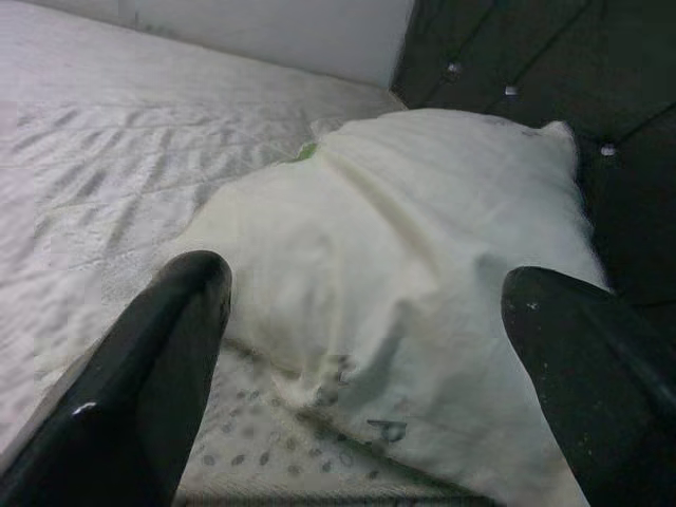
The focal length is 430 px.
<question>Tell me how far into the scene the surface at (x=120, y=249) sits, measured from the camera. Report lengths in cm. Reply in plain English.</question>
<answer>The surface at (x=120, y=249) lies at roughly 40.8 cm from the camera.</answer>
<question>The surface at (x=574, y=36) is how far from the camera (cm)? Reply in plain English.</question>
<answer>The camera sees the surface at (x=574, y=36) at a depth of 66.2 cm.</answer>
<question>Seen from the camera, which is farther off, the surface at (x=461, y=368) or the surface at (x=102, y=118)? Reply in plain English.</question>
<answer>When the surface at (x=461, y=368) and the surface at (x=102, y=118) are compared by camera distance, the farther is the surface at (x=102, y=118).</answer>
